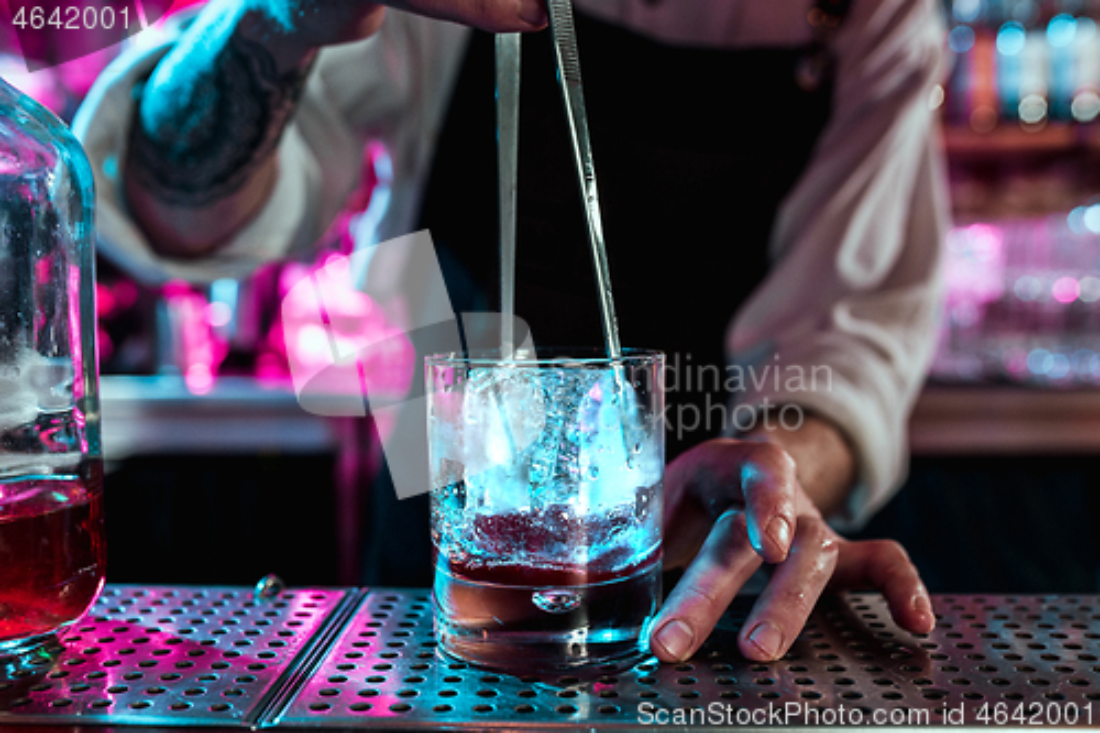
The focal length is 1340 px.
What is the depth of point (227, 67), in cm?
64.6
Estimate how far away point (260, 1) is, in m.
0.595
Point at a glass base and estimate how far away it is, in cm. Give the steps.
Location: (542, 654)
Endpoints: (438, 654), (647, 657)
Span in the image = sqrt((647 - 438)^2 + (657 - 654)^2) = 209 px
Actual span ≈ 7.2 cm
Distance = focal length * actual span / span in the image = 1340 * 7.2 / 209 = 46.2 cm
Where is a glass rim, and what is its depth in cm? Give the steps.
Location: (548, 357)
Endpoints: (425, 359), (663, 355)
Span in the image = sqrt((663 - 425)^2 + (359 - 355)^2) = 238 px
Actual span ≈ 9.0 cm
Distance = focal length * actual span / span in the image = 1340 * 9.0 / 238 = 50.7 cm
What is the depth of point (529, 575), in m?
0.447
